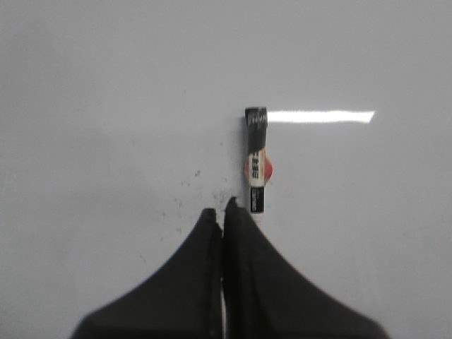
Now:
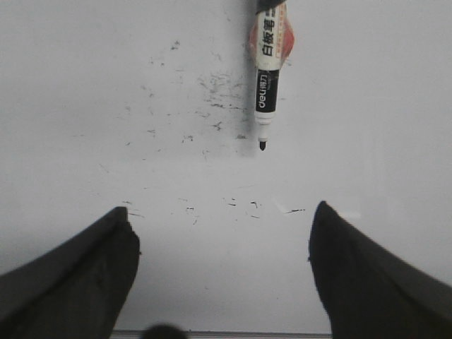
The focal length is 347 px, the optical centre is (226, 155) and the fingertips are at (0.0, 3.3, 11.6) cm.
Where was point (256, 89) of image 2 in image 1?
[250, 199]
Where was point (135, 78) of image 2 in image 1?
[171, 194]
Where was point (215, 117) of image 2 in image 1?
[223, 218]
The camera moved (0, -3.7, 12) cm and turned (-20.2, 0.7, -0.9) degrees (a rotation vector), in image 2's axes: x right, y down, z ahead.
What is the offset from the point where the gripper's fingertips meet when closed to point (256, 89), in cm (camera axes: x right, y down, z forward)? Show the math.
In image 1: (250, 199)
Lens distortion: small
Without the rotation = (250, 199) rotated by (20.2, -0.7, 0.9) degrees = (246, 75)
Shift in y = 75 - 89 = -14 px
Pixels from centre = 75 - 155 = -80 px
Depth = (focal length * move down - pixels from centre * move ahead) / shift = (347 * (-3.7) - (-80) * 12) / (-14) = (-1283.9 - (-960)) / (-14) = -323.9 / (-14) = 23.1 cm
Right of the camera = (x - centre x) * depth / focal length = (256 - 226) * 23.1 / 347 = 2.0 cm
Down from the camera = (y - centre y) * depth / focal length = (89 - 155) * 23.1 / 347 = -4.4 cm
Offset = (right, down, depth) - fingertips = (2.0, -4.4, 23.1) - (0.0, 3.3, 11.6) = (2.0, -7.7, 11.5) cm
Between the fingers? no
